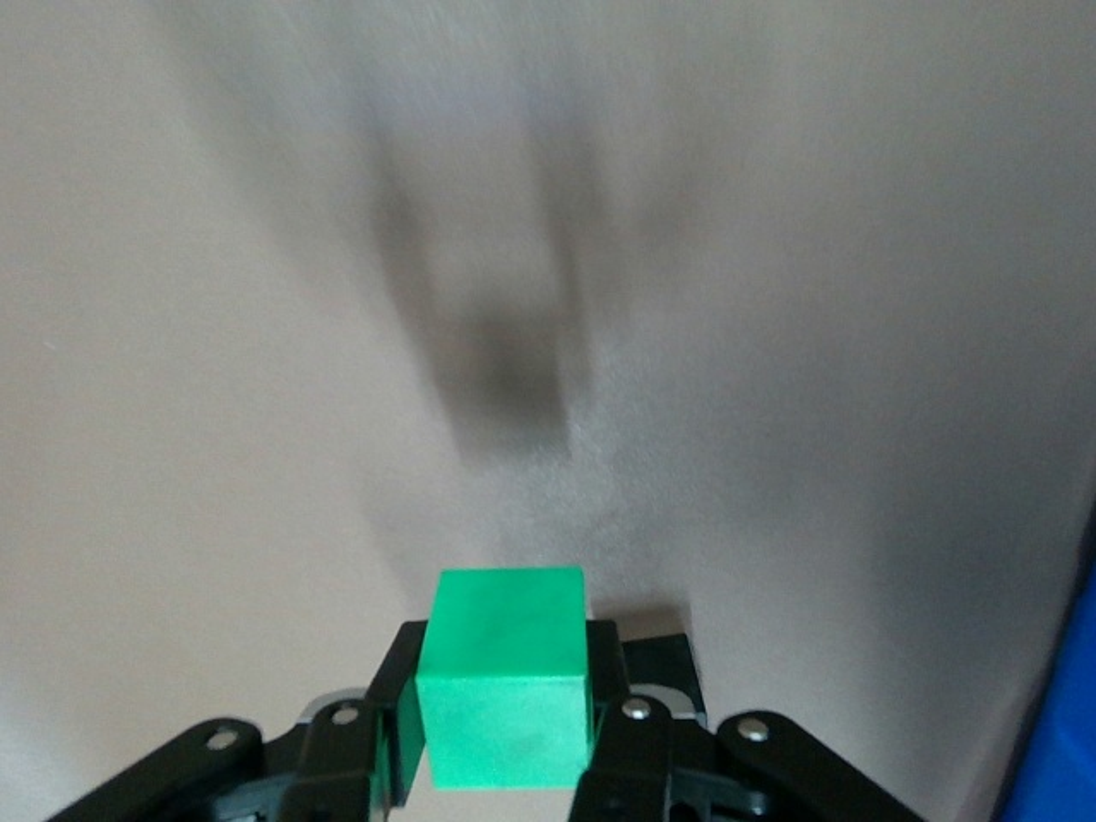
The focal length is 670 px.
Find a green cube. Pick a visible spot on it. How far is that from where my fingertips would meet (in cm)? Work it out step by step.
Where the fingertips would meet: pixel (508, 655), depth ≈ 16.4 cm
Green cube: pixel (504, 667), depth ≈ 13.0 cm
Forward = object depth - fingertip depth = 13.0 - 16.4 = -3.4 cm
Right of the fingertips ≈ 0.1 cm
Down from the fingertips ≈ -1.0 cm
Straight-line distance = √(forward² + right² + down²) = √((-3.4)² + 0.1² + (-1.0)²) = 3.5 cm
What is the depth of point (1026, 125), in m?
0.172
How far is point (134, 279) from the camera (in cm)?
18.5
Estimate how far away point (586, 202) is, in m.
0.178
